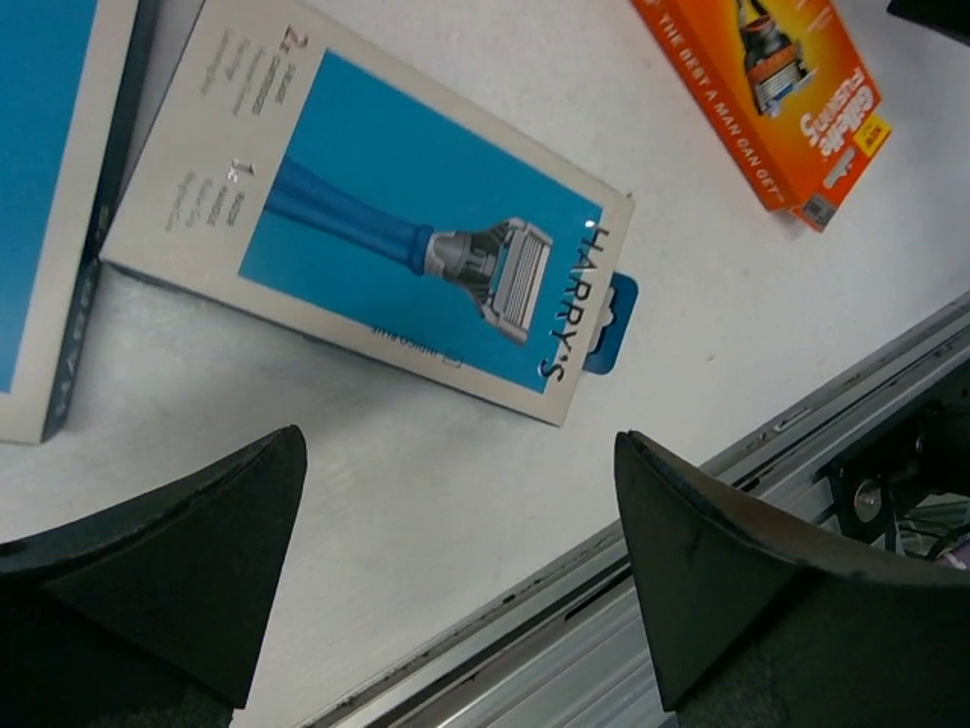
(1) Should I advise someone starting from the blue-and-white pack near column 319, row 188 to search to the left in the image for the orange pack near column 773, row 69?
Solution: no
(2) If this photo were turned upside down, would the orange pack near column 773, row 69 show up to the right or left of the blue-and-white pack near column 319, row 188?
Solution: left
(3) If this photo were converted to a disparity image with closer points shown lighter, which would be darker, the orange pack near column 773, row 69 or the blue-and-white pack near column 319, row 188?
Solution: the orange pack
